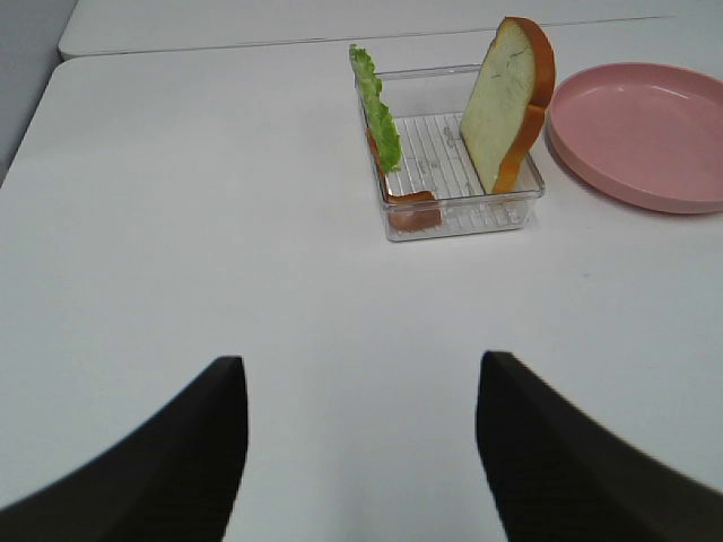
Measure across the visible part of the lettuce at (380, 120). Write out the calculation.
Physical size: about 11.6 cm
Endpoints: (358, 47), (395, 169)
Apparent size = sqrt((395 - 358)^2 + (169 - 47)^2) = 127 px
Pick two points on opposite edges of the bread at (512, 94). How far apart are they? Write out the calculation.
Physical size: about 13.8 cm
Endpoints: (480, 180), (538, 26)
Apparent size = sqrt((538 - 480)^2 + (180 - 26)^2) = 165 px
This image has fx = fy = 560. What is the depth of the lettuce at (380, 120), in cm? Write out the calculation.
Depth = focal length * physical size / apparent size = 560 * 11.6 / 127 = 51.1 cm
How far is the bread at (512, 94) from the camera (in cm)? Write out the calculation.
Depth = focal length * physical size / apparent size = 560 * 13.8 / 165 = 46.8 cm
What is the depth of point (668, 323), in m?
0.422
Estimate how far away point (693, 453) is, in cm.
35.7
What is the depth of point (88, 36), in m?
0.702
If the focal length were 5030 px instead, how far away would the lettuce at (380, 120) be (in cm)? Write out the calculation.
Depth = focal length * physical size / apparent size = 5030 * 11.6 / 127 = 459.4 cm
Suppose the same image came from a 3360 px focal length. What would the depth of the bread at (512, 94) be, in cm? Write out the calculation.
Depth = focal length * physical size / apparent size = 3360 * 13.8 / 165 = 281.0 cm
